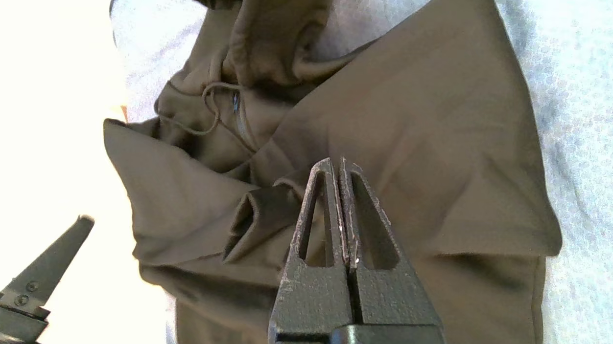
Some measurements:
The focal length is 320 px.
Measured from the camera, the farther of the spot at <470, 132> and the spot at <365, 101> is the spot at <365, 101>.
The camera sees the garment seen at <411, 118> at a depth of 0.263 metres.
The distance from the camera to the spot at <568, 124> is 0.244 metres.
